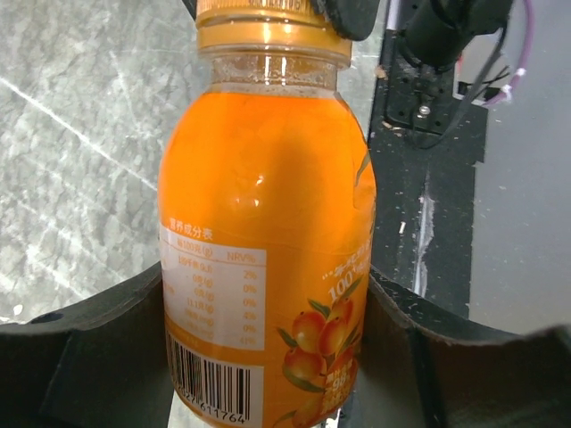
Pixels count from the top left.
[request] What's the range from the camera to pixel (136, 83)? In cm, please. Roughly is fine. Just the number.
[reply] 33
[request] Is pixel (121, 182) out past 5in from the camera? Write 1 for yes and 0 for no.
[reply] 1
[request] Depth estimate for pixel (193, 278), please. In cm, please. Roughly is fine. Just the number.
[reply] 8
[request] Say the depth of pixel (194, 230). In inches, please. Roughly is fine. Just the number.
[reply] 3
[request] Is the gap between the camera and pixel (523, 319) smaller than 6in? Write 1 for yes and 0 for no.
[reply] 0
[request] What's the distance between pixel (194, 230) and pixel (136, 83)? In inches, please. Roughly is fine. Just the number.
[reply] 12
